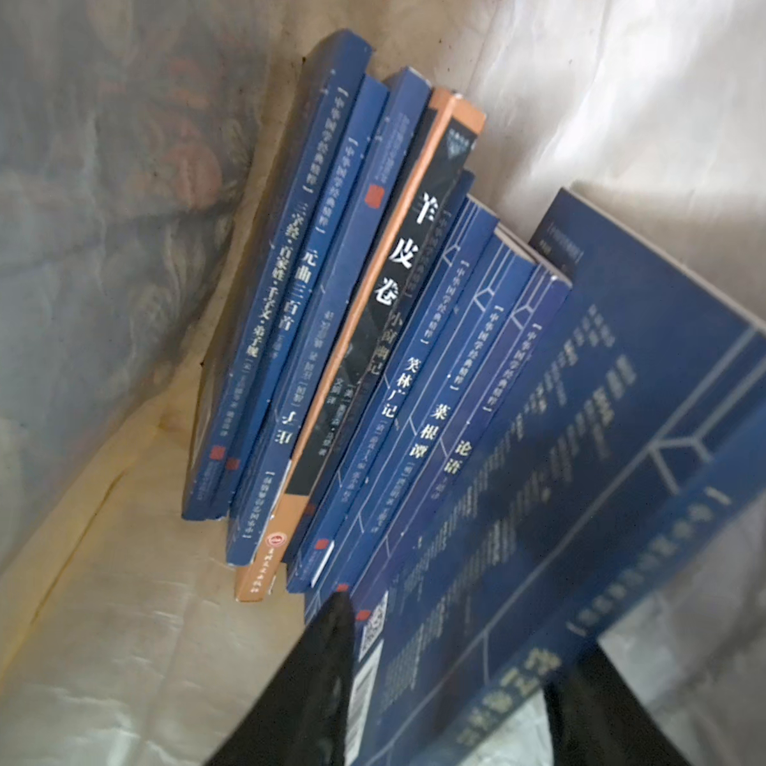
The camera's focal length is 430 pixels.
Q: In a mirrored, selfie-style preview of this shot, which way from the slim blue book located at [334, 70] is the orange-edged book located at [453, 120]: left or right?
A. right B. left
A: B. left
Q: Turn this picture upside down. Is the slim blue book located at [334, 70] then on the right or left of the orange-edged book located at [453, 120]?
A. left B. right
A: B. right
